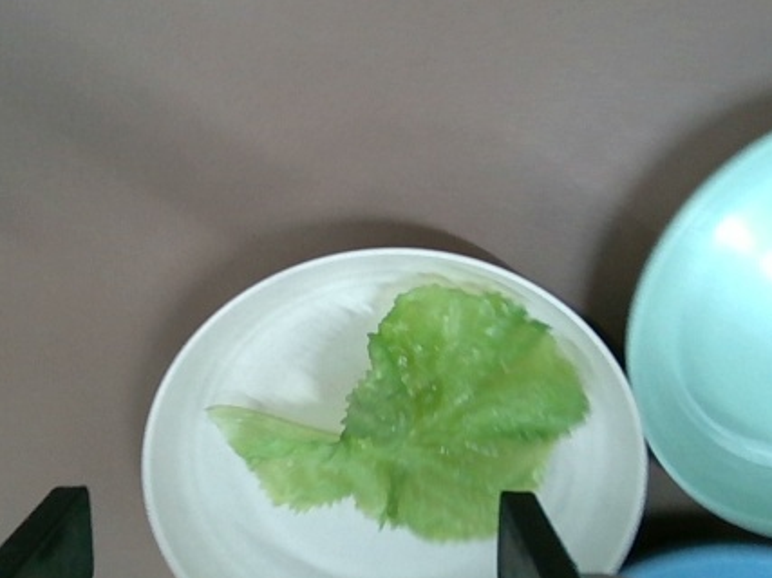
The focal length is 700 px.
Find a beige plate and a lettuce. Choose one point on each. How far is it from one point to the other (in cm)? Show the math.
Beige plate: pixel (188, 495), depth ≈ 33.2 cm
Lettuce: pixel (433, 414), depth ≈ 31.8 cm
Offset in the image plane ≈ 12.1 cm
Depth offset = 33.2 - 31.8 = 1.4 cm
Distance = √(offset in the image plane² + depth offset²) = √(12.1² + 1.4²) = 12.2 cm
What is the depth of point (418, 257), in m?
0.295
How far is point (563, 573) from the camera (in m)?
0.117
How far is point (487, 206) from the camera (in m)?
0.314
